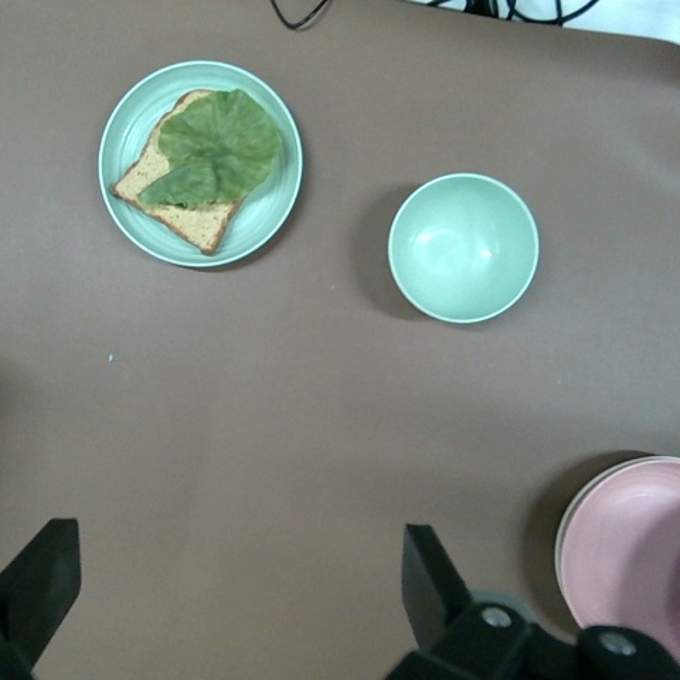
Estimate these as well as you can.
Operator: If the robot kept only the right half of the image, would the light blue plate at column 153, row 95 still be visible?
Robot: No.
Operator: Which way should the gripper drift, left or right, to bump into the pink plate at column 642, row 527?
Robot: Right.
